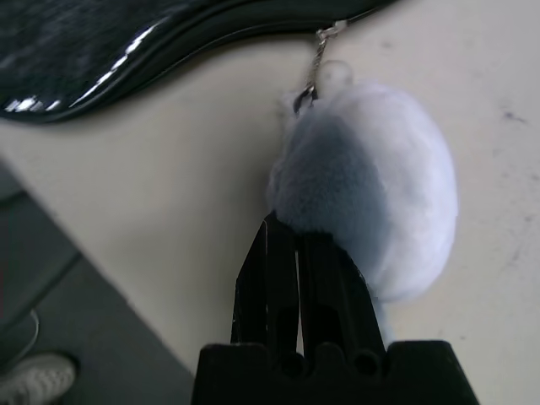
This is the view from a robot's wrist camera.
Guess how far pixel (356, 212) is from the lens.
Its depth is about 0.117 meters.
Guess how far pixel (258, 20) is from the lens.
Its depth is about 0.134 meters.
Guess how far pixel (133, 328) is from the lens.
Its depth is about 0.983 meters.
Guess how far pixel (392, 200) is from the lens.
Its depth is about 0.124 meters.
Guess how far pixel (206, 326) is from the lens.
Its depth is about 0.156 meters.
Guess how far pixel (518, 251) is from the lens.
Its depth is about 0.218 meters.
